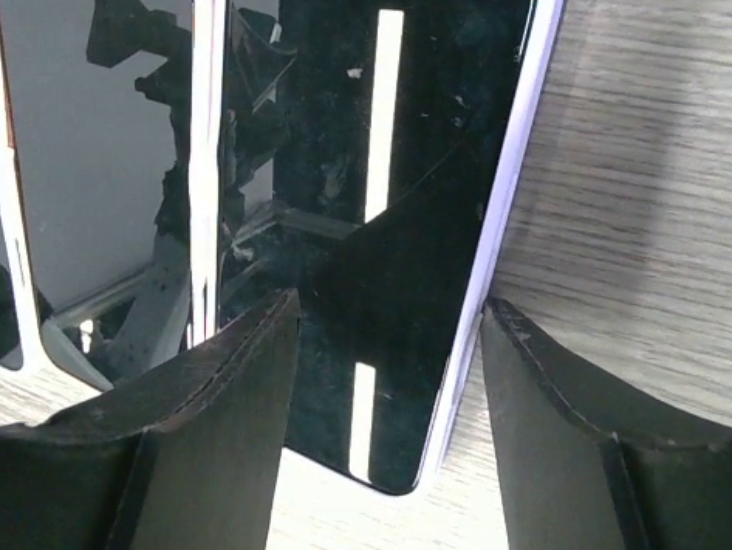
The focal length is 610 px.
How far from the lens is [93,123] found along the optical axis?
0.166m

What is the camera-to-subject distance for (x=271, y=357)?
0.397 ft

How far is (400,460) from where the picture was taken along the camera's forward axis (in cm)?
17.1

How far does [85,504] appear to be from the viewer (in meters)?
0.055

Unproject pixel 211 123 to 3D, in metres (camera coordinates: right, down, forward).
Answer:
(-0.038, -0.037, 0.148)

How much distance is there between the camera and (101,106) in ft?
0.531

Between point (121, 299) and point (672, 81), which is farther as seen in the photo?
point (121, 299)

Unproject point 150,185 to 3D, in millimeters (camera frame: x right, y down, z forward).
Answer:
(-58, -24, 165)

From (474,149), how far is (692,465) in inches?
3.57

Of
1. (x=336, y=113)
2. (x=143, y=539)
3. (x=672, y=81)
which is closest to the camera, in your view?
(x=143, y=539)

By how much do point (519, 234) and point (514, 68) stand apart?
39 millimetres

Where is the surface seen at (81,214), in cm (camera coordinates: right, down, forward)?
(-8.4, -1.8, 18.2)

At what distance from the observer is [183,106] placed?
150mm

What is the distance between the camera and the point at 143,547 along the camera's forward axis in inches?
2.64

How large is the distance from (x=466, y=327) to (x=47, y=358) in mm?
156

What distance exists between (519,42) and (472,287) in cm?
5.4

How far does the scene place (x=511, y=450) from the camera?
106 millimetres

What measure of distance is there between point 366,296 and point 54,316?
118 mm

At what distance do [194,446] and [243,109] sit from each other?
0.089 m

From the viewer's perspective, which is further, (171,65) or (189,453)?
(171,65)

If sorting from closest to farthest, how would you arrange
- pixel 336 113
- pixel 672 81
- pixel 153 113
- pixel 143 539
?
pixel 143 539
pixel 672 81
pixel 336 113
pixel 153 113

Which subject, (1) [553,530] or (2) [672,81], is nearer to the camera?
(1) [553,530]

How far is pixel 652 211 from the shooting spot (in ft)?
0.401
